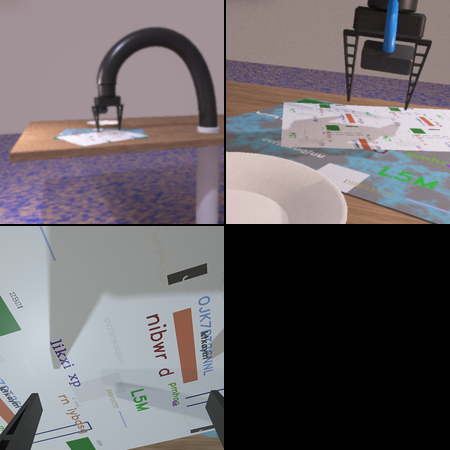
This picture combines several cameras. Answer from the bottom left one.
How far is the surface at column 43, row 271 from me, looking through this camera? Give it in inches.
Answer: The camera is 3.3 in from the surface at column 43, row 271.
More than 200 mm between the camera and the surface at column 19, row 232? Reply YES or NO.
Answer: NO
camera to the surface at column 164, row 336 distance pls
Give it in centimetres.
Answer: I'd say 10.4 cm.
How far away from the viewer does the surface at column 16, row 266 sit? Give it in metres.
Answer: That's 0.083 m.
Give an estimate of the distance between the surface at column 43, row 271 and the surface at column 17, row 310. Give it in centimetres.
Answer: It's about 2.3 cm.
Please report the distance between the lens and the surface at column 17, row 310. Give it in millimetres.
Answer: Roughly 92 mm from the viewpoint.
